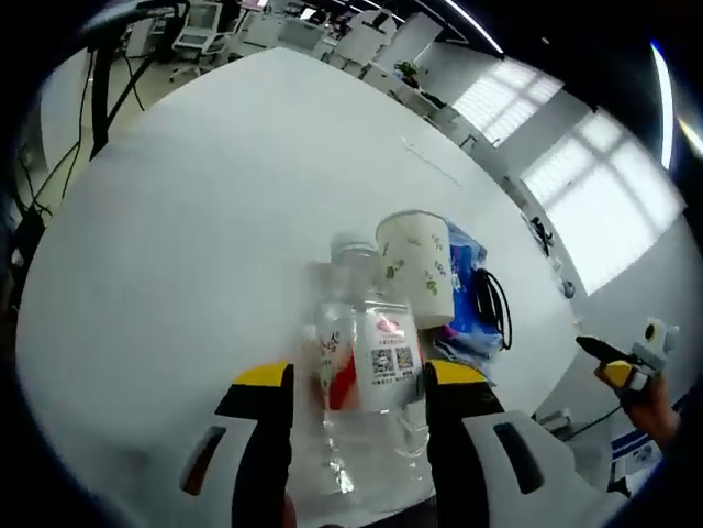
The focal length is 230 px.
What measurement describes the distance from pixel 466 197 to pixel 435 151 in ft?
0.67

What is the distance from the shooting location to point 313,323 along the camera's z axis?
15.4 centimetres

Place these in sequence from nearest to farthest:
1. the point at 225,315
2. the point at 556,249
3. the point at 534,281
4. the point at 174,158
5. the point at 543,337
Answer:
1. the point at 225,315
2. the point at 174,158
3. the point at 543,337
4. the point at 534,281
5. the point at 556,249

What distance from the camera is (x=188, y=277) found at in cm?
11.9

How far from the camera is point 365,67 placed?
2.19 metres

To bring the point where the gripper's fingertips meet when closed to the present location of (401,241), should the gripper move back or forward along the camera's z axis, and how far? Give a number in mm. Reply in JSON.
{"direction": "forward", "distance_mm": 41}

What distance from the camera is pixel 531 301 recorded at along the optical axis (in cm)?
47.1

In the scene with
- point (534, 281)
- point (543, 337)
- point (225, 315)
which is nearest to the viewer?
point (225, 315)

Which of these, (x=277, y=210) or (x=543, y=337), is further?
(x=543, y=337)

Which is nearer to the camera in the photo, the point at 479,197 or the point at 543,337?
the point at 543,337

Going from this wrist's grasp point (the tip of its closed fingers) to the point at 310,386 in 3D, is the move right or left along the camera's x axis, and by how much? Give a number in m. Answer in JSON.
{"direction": "left", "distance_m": 0.029}

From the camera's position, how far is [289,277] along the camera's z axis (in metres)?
0.16

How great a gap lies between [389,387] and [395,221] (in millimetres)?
118

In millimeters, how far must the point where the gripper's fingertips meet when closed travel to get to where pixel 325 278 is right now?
71

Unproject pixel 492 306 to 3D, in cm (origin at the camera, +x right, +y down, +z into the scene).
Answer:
(14.4, 4.7, 22.0)

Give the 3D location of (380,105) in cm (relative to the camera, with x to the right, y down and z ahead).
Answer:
(6.6, -50.1, 61.8)

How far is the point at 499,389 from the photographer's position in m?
0.23

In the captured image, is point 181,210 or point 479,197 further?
point 479,197

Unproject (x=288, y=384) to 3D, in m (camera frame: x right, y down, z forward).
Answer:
(-0.031, 0.053, 0.089)

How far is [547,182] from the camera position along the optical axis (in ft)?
6.60

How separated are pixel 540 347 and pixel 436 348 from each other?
41.8 centimetres

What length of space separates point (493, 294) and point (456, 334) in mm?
148

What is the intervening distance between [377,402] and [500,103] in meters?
4.44

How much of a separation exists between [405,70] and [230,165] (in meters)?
3.88

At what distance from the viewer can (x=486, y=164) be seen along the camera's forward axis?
1.72 m

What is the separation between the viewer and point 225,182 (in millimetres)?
170

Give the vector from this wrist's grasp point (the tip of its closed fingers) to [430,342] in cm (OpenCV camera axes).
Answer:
(6.7, 2.3, 7.5)
